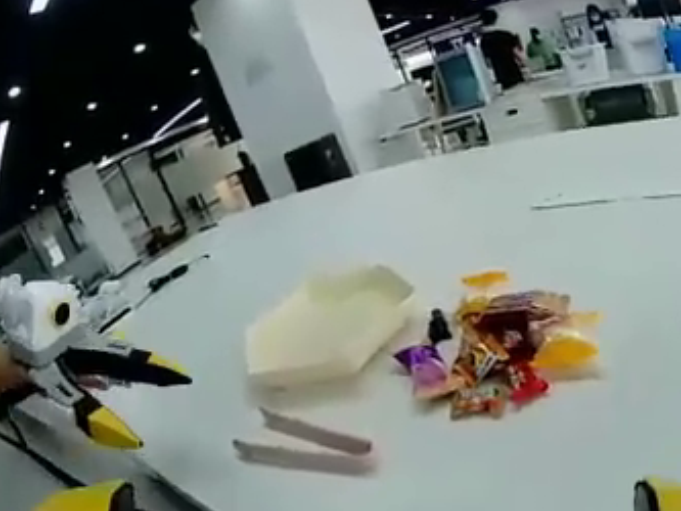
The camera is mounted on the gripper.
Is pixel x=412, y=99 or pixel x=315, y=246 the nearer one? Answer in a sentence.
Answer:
In the depth comparison of pixel x=412, y=99 and pixel x=315, y=246, the closer one is pixel x=315, y=246.
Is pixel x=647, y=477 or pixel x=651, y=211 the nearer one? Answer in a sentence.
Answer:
In the depth comparison of pixel x=647, y=477 and pixel x=651, y=211, the closer one is pixel x=647, y=477.
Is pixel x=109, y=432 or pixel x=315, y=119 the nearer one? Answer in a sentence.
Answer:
In the depth comparison of pixel x=109, y=432 and pixel x=315, y=119, the closer one is pixel x=109, y=432.
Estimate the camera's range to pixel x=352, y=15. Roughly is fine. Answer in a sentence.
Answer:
Along the camera's viewing axis, pixel x=352, y=15 is 128 in out.
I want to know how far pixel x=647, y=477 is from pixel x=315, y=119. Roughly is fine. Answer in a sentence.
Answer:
The straight-line distance between pixel x=647, y=477 and pixel x=315, y=119 is 126 in.
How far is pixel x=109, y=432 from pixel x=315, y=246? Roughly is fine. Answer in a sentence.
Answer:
From pixel x=109, y=432 to pixel x=315, y=246 it is 25 in.
